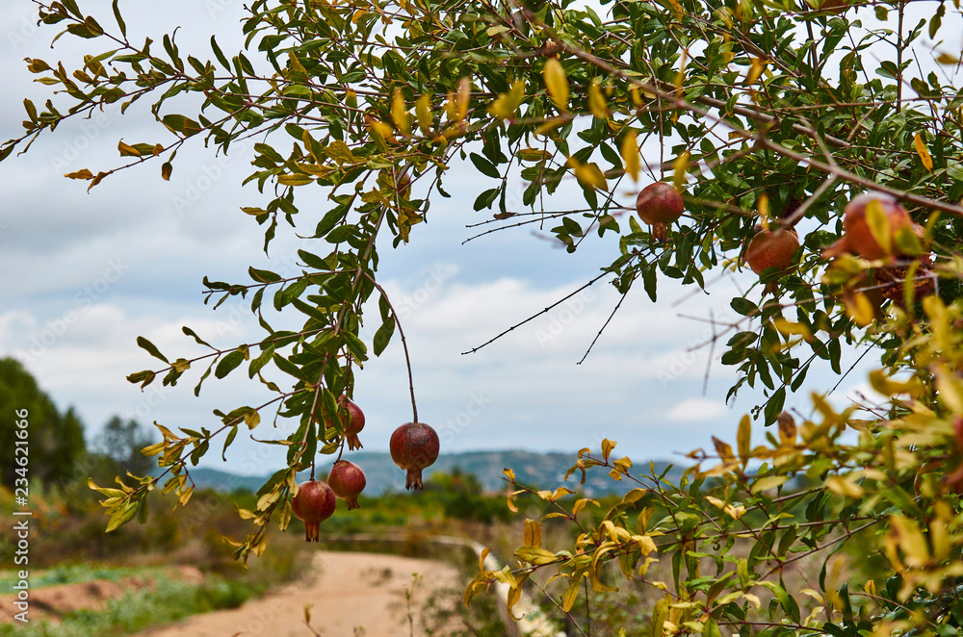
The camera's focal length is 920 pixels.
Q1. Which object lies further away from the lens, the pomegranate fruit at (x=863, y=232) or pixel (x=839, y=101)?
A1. The farther one is pixel (x=839, y=101).

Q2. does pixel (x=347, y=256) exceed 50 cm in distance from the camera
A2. Yes

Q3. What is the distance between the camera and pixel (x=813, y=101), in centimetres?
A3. 99.7 cm, roughly.

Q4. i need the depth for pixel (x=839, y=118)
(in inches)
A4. It's roughly 39.5 in from the lens.

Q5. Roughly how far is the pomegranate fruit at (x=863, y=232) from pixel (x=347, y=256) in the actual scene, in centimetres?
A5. The distance is about 51.5 cm.

